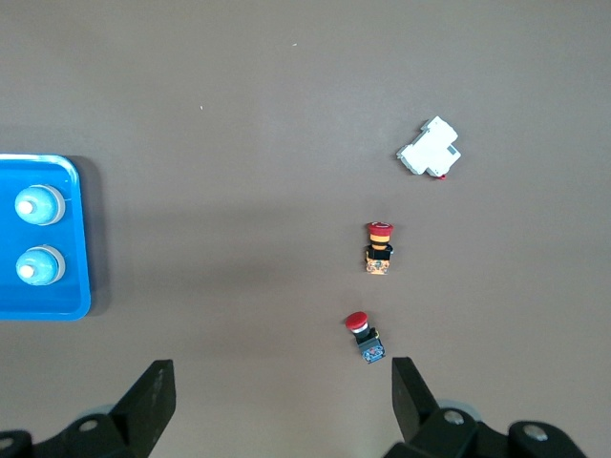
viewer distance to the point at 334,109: 55 centimetres.
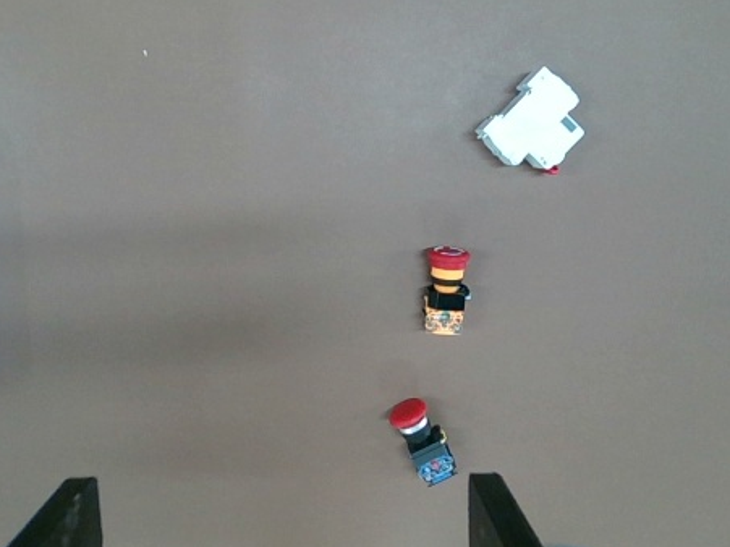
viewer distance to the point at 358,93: 56 centimetres.
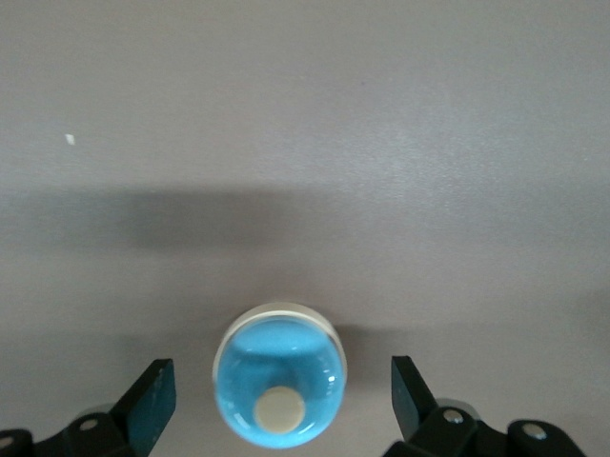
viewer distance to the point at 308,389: 15 centimetres.
